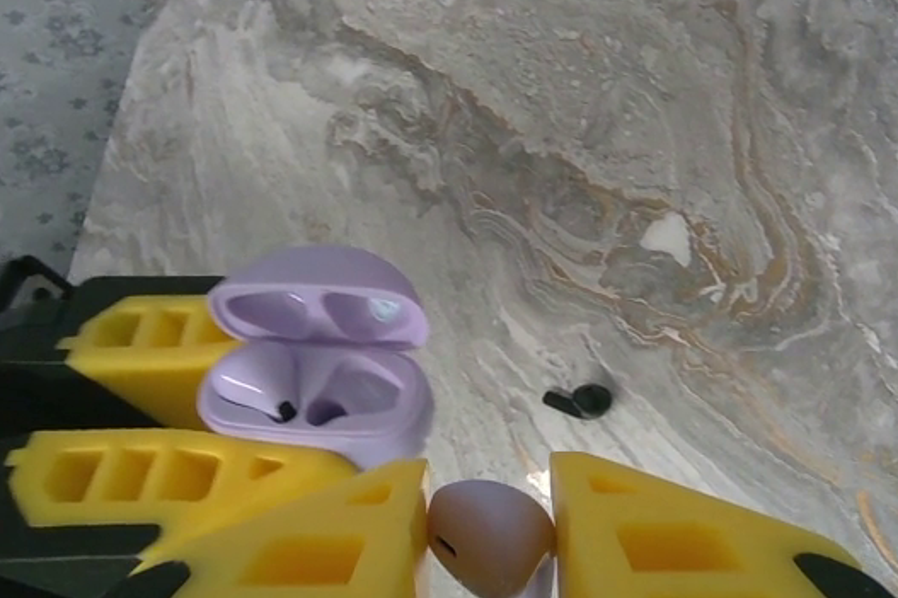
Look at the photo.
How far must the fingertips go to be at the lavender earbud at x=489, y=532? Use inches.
0.3 in
